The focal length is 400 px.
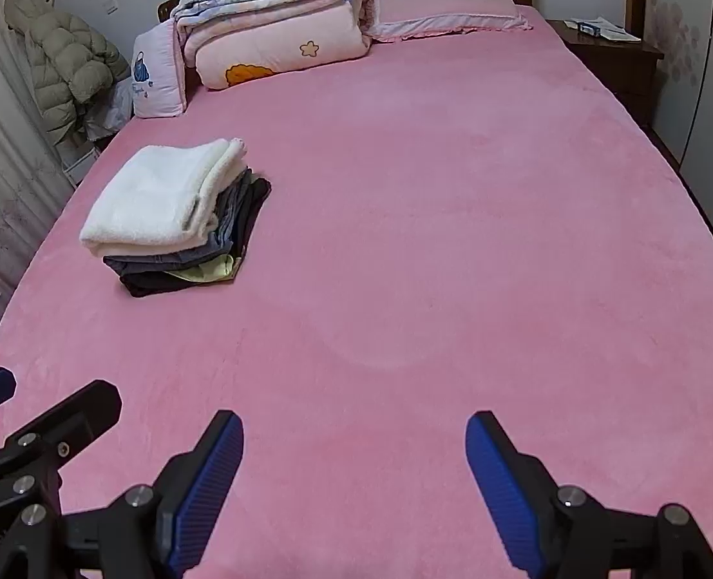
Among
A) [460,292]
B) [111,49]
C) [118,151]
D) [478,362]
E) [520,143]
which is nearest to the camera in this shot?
[478,362]

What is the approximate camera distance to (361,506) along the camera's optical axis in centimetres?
36.7

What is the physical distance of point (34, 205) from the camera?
1561mm

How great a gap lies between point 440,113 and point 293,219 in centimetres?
44.9

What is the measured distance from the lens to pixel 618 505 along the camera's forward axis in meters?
0.298

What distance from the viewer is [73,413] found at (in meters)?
0.101

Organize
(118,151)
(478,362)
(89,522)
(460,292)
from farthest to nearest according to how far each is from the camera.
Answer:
1. (118,151)
2. (460,292)
3. (478,362)
4. (89,522)

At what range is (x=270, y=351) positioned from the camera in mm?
527

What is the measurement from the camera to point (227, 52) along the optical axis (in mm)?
1171

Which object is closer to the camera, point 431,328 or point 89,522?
point 89,522

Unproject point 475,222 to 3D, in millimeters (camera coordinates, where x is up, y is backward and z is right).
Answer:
(108, -602, 190)

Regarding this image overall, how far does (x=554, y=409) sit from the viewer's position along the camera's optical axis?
1.277 ft

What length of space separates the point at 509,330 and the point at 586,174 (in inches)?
15.51

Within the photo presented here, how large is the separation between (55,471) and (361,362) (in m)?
0.421

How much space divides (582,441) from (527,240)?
0.312 metres

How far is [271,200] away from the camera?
762 millimetres

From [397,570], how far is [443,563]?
46 millimetres

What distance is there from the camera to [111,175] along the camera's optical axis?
1085 millimetres

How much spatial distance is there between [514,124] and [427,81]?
34.1cm

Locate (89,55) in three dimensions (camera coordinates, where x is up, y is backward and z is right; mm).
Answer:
(1163, -1330, -1289)

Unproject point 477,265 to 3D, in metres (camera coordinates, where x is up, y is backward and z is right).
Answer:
(0.035, -0.546, 0.174)

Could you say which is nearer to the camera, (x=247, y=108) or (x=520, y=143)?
(x=520, y=143)
